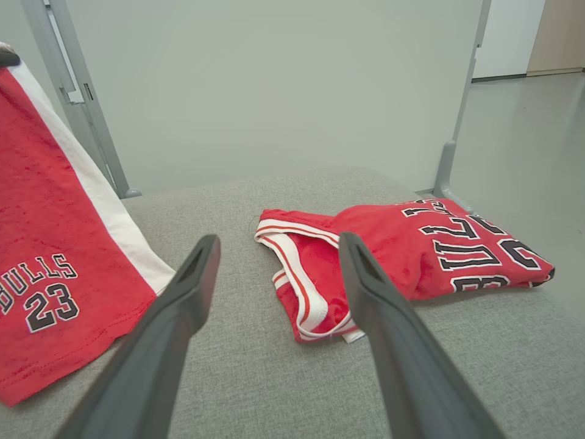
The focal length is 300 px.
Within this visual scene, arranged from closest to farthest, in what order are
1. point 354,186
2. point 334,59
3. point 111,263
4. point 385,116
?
point 111,263, point 354,186, point 334,59, point 385,116

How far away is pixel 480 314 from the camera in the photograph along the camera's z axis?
9.86 inches

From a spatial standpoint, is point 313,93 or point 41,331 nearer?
point 41,331

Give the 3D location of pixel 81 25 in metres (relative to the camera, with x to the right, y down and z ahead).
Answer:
(-0.424, -0.392, 0.556)

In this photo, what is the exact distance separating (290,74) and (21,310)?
2.277 feet

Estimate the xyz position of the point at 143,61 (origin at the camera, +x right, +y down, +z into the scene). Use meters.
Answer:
(-0.323, -0.342, 0.620)

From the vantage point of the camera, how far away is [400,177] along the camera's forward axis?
0.975 metres

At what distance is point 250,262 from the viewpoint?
0.969 ft

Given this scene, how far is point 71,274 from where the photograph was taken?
228 mm

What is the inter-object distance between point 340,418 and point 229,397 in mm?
71

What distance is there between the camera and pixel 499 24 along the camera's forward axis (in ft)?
9.190

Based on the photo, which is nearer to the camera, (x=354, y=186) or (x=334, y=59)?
(x=354, y=186)

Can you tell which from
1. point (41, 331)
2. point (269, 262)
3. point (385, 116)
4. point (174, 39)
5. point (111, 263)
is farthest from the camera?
point (385, 116)

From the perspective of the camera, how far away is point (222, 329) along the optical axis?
232 mm

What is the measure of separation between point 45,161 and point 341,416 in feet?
0.959

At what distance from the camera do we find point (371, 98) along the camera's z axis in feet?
2.661

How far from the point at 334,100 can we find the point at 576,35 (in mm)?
3880

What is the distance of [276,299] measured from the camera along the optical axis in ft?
0.844

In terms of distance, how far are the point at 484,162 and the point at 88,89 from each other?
5.654 feet

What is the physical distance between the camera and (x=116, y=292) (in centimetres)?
24.0

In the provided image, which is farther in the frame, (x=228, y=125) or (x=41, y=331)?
(x=228, y=125)

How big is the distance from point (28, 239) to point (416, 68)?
891 millimetres

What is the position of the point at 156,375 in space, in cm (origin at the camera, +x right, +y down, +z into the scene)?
(-2.8, 3.2, 5.9)
